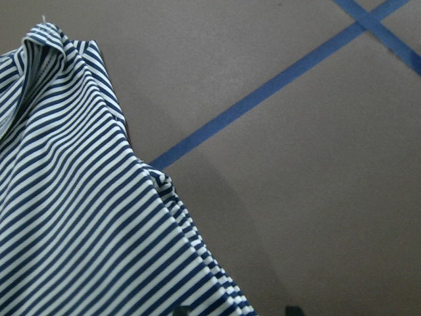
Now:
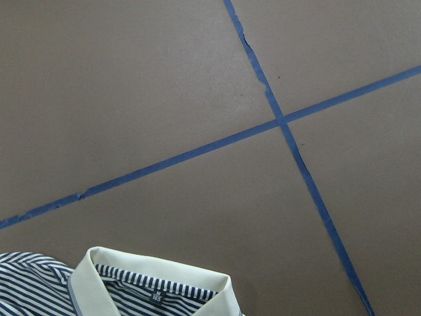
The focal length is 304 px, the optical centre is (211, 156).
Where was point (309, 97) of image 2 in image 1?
out of view
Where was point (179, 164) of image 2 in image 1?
[203, 146]
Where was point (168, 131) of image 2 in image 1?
[169, 98]
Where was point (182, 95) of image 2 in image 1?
[180, 35]
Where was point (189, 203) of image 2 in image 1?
[240, 211]
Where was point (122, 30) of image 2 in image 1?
out of view
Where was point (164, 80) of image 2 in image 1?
[146, 24]
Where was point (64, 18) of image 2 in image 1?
out of view
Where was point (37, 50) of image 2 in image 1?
out of view
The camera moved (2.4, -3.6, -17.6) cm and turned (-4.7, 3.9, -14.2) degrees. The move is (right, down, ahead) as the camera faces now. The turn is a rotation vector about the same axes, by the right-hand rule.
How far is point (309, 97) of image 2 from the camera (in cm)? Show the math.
Match in image 1: out of view, so can't triangulate
Depth ≈ 38.7 cm
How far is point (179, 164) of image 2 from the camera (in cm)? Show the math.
Match in image 1: (203, 146)
Lens distortion: small
With the camera's turn undone = (203, 146) rotated by (4.7, -3.9, 14.2) degrees = (188, 117)
Shift in y = 117 - 164 = -47 px
Pixels from centre = 117 - 156 = -39 px
Depth = (focal length × move down - pixels from centre × move ahead) / shift = (304 × (-3.6) - (-39) × (-17.6)) / (-47) = (-1094.4 - 686.4) / (-47) = -1780.8 / (-47) = 37.9 cm
